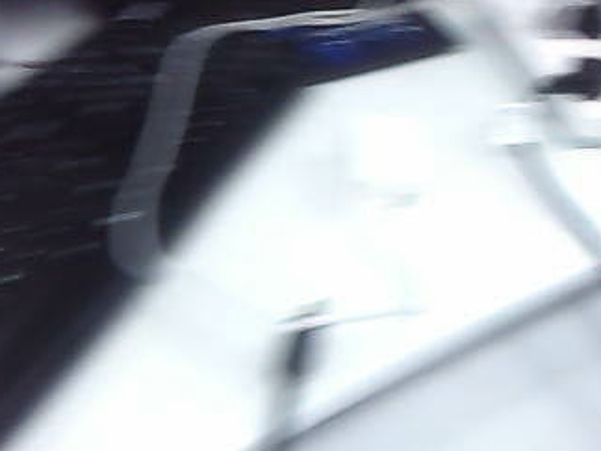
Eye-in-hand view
As far as I can tell, the point at (x=535, y=390) is 48 cm from the camera.
The point at (x=80, y=284) lies at roughly 41 cm from the camera.
Of the point at (x=331, y=349) and the point at (x=310, y=13), the shallower in depth is the point at (x=331, y=349).
As far as I can tell, the point at (x=295, y=184) is 53 cm from the camera.
The distance from the camera to the point at (x=80, y=242) comes out to 43 cm.
